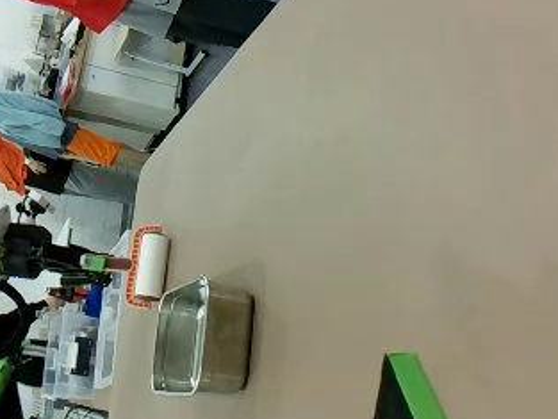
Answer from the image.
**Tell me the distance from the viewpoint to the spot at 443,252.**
Approximately 0.417 m.

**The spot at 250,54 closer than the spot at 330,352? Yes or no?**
No.

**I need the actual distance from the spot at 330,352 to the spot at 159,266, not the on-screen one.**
Approximately 0.545 m.

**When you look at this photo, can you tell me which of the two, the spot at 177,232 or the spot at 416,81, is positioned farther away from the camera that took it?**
The spot at 177,232.

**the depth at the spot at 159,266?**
Approximately 1.011 m.

